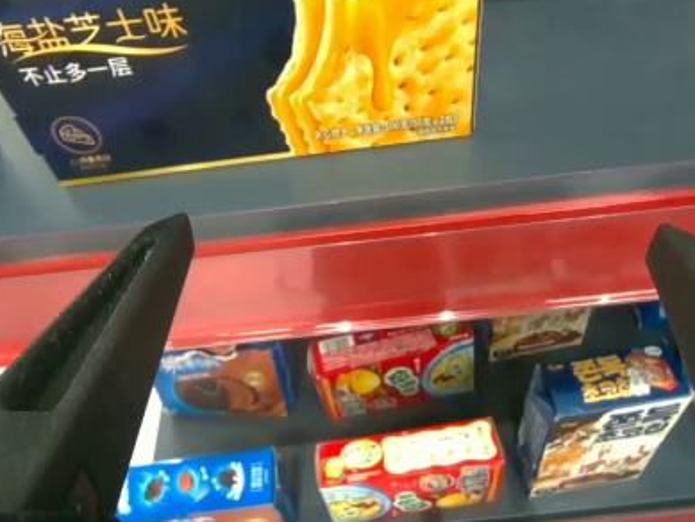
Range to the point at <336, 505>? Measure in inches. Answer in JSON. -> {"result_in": 18.6}
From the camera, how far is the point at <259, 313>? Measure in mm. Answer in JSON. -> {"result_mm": 218}
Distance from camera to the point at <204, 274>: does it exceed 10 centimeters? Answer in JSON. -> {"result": true}
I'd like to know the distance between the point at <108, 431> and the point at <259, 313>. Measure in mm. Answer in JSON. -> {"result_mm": 128}
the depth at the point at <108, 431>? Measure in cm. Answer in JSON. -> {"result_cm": 9.0}
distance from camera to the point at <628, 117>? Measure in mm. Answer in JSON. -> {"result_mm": 225}
